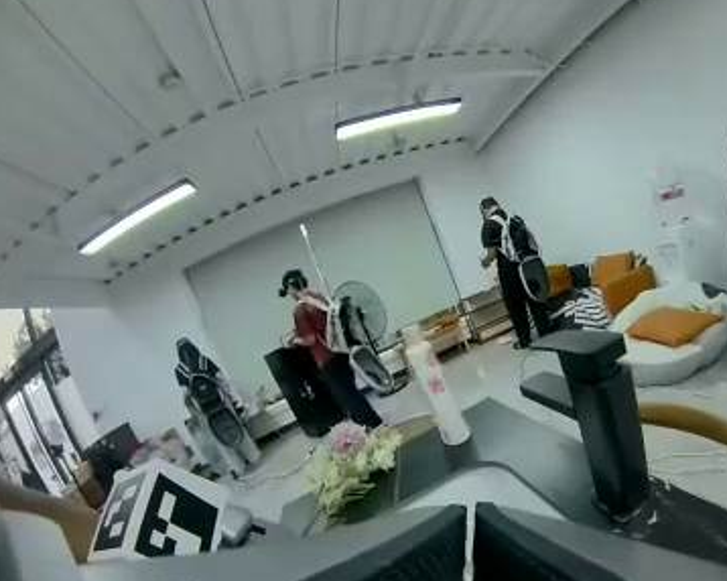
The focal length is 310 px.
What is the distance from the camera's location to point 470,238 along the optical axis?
4.433 m

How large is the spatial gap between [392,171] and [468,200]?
1.161 meters

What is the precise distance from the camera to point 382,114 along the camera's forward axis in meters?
2.660

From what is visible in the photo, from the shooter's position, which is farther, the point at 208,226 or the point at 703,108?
the point at 208,226

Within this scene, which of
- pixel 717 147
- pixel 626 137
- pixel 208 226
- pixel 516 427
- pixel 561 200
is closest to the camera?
pixel 516 427

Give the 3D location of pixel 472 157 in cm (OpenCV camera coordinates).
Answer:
(151.7, -209.2, 447.7)

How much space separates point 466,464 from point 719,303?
2004 mm

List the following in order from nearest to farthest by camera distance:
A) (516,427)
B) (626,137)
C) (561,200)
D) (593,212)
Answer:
(516,427) < (626,137) < (593,212) < (561,200)

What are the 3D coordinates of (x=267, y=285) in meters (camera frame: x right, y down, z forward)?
(-1.312, -0.087, 4.445)

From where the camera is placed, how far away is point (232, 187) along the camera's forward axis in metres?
3.767

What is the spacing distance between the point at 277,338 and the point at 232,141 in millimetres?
2486

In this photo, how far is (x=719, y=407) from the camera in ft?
2.411

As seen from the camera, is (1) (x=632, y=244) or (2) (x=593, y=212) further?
(2) (x=593, y=212)

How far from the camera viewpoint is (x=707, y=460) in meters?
0.555

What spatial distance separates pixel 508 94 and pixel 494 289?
8.550ft

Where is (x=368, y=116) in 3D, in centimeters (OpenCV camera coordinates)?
(-3.0, -148.9, 265.5)

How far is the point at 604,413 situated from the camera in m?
0.167

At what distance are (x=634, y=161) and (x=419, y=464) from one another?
3002mm

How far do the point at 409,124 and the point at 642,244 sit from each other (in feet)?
9.669

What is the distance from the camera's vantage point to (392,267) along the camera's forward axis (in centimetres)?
449.4

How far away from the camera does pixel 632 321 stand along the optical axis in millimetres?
1596

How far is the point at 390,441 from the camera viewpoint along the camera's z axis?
0.502 meters

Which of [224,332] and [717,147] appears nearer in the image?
[717,147]
